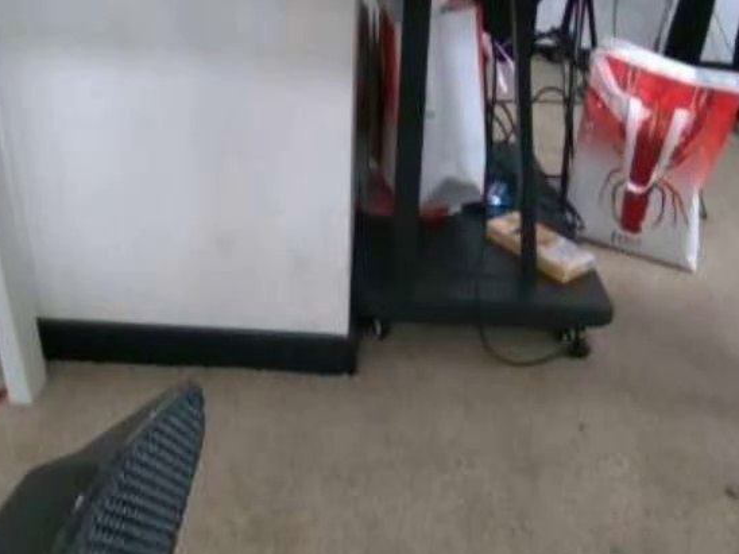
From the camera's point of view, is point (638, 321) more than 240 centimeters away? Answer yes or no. no
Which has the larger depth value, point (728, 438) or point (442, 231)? point (442, 231)
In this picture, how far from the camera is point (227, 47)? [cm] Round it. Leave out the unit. 83
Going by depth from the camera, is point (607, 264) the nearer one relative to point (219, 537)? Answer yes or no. no
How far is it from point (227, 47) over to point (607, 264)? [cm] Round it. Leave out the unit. 85
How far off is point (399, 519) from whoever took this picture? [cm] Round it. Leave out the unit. 76
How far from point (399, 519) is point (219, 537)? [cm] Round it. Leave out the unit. 20
